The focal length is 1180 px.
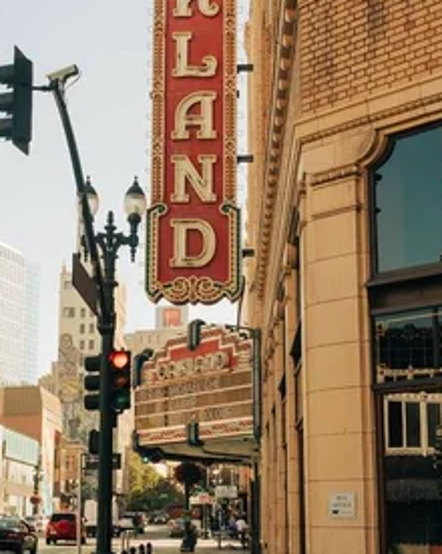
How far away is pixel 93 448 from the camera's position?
21.4 m

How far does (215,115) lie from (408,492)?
9622 millimetres

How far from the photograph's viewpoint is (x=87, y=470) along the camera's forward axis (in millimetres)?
22826

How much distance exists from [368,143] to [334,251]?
43.3 inches

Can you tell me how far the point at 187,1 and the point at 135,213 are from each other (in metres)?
3.63

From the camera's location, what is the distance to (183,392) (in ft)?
147

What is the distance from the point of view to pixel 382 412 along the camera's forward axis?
1099cm

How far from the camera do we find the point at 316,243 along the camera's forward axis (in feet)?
38.6

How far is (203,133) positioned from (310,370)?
26.6 feet

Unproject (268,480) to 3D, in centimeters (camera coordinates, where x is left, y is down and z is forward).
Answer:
(-114, 494, 2900)

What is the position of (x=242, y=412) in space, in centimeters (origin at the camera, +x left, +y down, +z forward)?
(-72, 464, 4086)

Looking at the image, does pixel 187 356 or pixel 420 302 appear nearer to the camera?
pixel 420 302

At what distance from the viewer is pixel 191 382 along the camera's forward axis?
44.3 metres

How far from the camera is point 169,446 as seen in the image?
4634 centimetres

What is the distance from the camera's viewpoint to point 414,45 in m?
11.1

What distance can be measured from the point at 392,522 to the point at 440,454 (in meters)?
0.80

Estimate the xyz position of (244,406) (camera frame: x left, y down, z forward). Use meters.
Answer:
(-0.79, 4.43, 40.88)

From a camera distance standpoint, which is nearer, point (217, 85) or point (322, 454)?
point (322, 454)

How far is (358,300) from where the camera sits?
442 inches

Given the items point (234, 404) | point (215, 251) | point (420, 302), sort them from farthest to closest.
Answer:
point (234, 404) > point (215, 251) > point (420, 302)

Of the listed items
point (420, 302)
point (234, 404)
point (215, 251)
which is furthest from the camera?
point (234, 404)

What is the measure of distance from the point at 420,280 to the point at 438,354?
0.69 meters
